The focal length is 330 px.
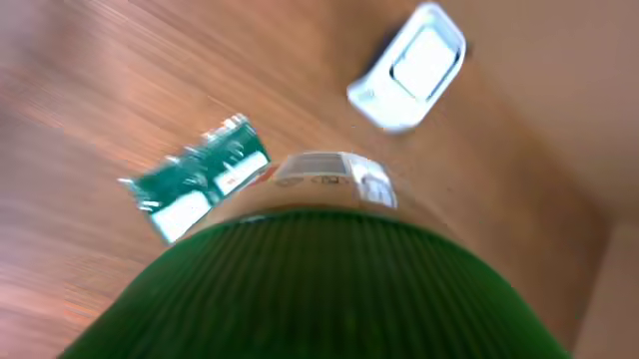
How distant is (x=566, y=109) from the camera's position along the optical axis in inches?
20.65

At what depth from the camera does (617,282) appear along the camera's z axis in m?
0.744

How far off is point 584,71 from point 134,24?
56.3cm

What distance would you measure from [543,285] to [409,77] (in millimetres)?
565

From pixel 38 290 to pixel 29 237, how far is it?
0.049 metres

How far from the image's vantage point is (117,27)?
12.07 inches

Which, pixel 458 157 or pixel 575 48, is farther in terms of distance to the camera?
pixel 458 157

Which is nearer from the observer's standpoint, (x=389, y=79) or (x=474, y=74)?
(x=389, y=79)

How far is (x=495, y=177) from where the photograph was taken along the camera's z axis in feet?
1.877

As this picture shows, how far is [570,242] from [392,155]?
1.749 feet

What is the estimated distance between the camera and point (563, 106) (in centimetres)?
52.2

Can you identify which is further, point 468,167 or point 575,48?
point 468,167

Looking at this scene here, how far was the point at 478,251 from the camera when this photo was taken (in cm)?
56.3

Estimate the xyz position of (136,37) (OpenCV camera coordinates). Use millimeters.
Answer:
(-180, -140, 314)

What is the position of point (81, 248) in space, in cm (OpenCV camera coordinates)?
(-22.5, 6.5, 30.1)

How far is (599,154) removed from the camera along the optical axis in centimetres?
58.9

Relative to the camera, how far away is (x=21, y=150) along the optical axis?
0.278m
